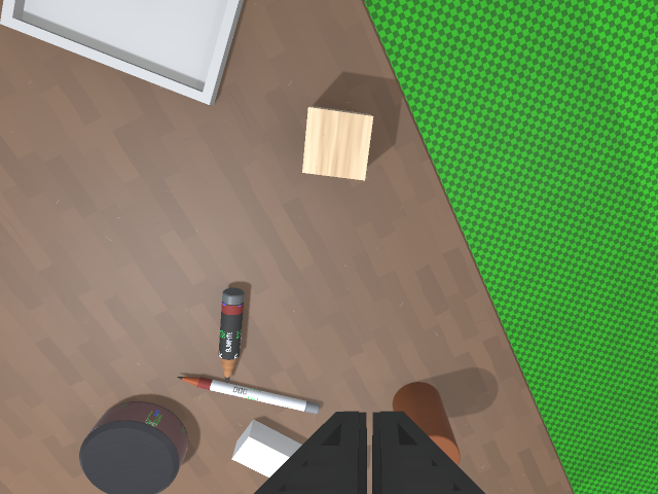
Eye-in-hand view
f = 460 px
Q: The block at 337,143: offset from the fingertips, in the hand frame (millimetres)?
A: 23 millimeters to the left, 11 millimeters up and 263 millimeters forward, gripper frame.
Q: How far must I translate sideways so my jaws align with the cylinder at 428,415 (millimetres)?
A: Approximately 49 millimeters to the right.
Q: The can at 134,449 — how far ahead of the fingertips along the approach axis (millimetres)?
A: Around 240 millimeters to go.
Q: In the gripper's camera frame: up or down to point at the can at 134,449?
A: Shift down.
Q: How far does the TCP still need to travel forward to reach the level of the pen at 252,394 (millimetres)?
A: Estimated 275 millimeters.
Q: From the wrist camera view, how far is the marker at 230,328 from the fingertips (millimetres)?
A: 330 millimeters in a straight line.
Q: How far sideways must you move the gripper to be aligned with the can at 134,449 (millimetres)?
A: Probably 206 millimeters to the left.
